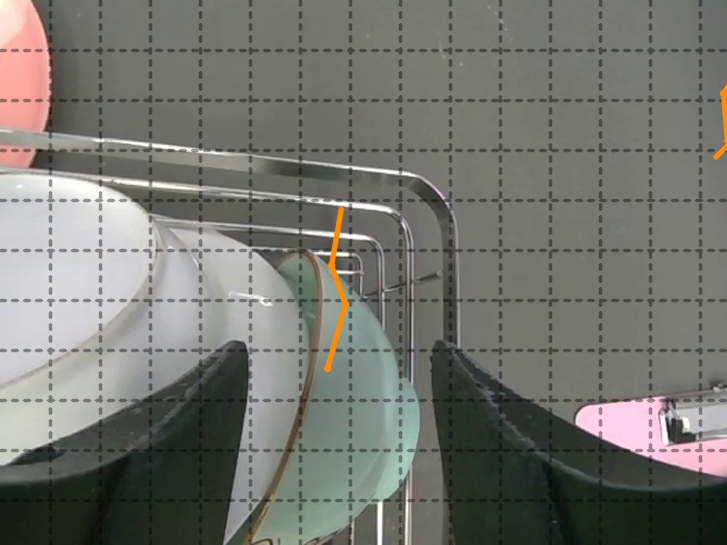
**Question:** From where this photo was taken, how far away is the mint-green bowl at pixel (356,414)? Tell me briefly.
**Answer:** That's 6.5 inches.

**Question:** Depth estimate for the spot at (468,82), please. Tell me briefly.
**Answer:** The camera is 13.7 inches from the spot at (468,82).

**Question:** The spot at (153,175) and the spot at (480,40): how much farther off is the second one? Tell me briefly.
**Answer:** Something like 2.5 inches.

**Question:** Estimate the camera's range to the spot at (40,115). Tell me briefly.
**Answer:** Depth: 10.9 inches.

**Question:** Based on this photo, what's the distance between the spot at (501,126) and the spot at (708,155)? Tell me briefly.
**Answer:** They're about 6.3 inches apart.

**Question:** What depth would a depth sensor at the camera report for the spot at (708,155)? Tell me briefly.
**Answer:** The camera is 15.1 inches from the spot at (708,155).

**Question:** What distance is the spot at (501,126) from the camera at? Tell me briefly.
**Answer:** Somewhere near 13.7 inches.

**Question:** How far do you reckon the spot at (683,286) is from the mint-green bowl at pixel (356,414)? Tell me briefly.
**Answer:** My estimate is 11.5 inches.

